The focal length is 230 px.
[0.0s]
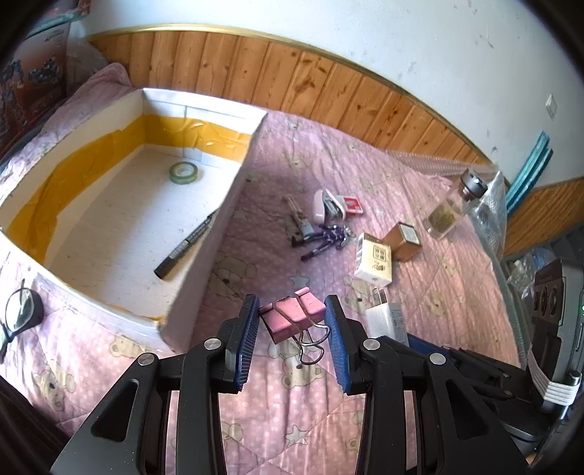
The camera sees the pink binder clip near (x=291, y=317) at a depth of 114 millimeters.
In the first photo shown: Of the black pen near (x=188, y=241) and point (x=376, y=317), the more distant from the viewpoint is the black pen near (x=188, y=241).
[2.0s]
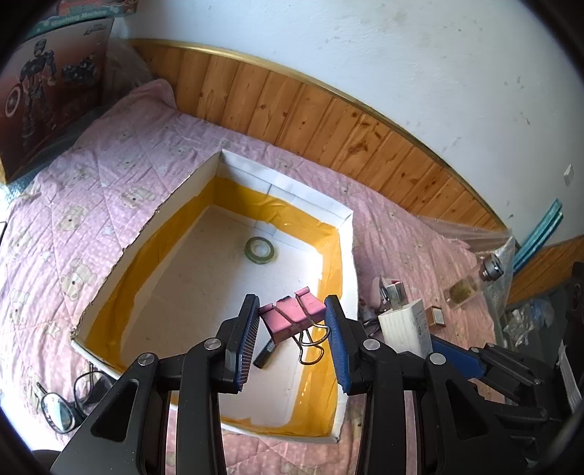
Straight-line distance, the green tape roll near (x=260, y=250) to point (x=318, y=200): 121 millimeters.
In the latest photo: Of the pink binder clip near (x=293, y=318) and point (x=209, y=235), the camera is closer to the pink binder clip near (x=293, y=318).
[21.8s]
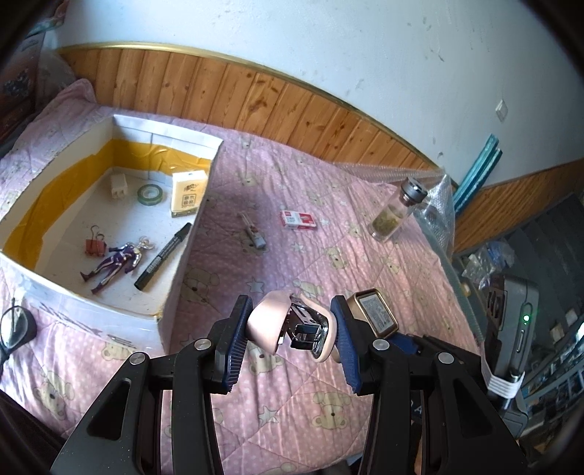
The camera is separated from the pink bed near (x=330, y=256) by 449 millimeters.
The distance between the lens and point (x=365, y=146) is 751 millimeters.
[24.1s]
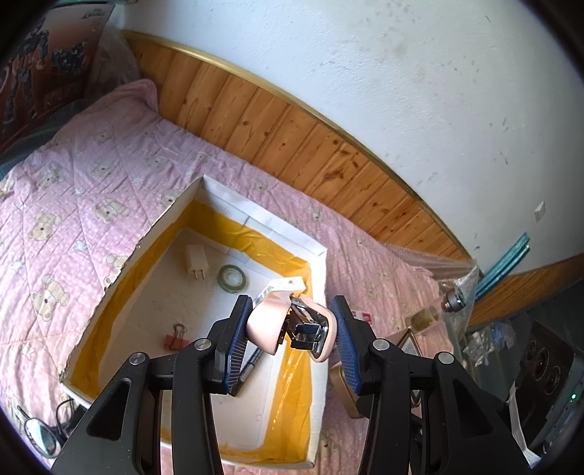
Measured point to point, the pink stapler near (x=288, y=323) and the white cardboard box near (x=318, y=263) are 242 millimeters apart.
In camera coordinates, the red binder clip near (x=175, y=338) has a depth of 234 millimeters.
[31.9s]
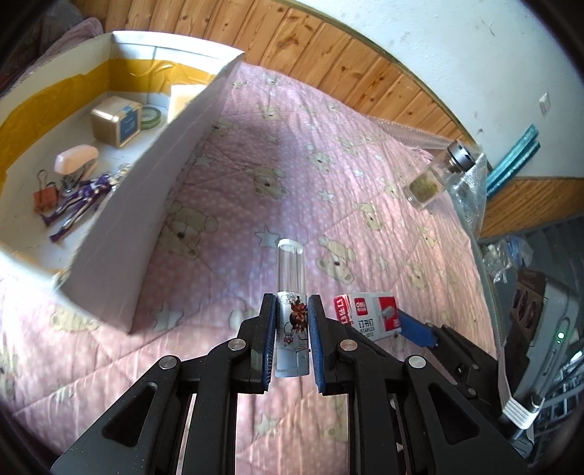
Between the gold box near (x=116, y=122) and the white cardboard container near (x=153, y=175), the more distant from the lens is the gold box.
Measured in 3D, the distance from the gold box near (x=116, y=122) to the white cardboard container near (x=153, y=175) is 162 millimeters.
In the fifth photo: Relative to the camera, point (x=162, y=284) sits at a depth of 166 millimeters.
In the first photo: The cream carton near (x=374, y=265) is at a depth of 305 millimeters.
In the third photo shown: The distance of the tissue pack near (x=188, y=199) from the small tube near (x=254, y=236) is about 127 millimeters.
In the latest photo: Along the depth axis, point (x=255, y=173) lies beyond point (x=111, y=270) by 198 millimeters.
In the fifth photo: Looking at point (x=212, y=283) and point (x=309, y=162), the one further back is point (x=309, y=162).
